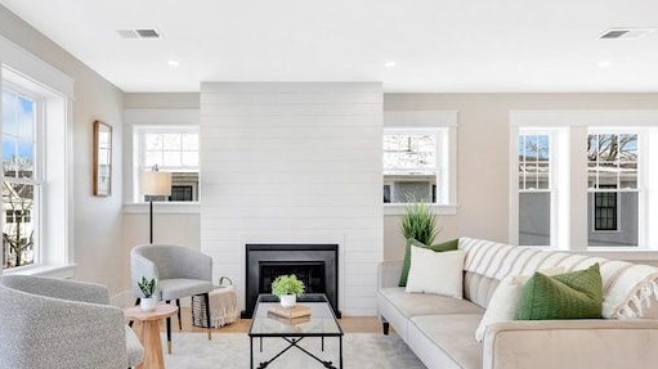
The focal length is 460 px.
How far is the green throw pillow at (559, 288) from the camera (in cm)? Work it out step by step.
Endpoints: (521, 293), (603, 290)
Actual span ≈ 35.0 cm
Apparent span = √((603 − 521)² + (293 − 290)²) = 82 px
Distance = focal length × actual span / apparent span = 460 × 35.0 / 82 = 196.3 cm
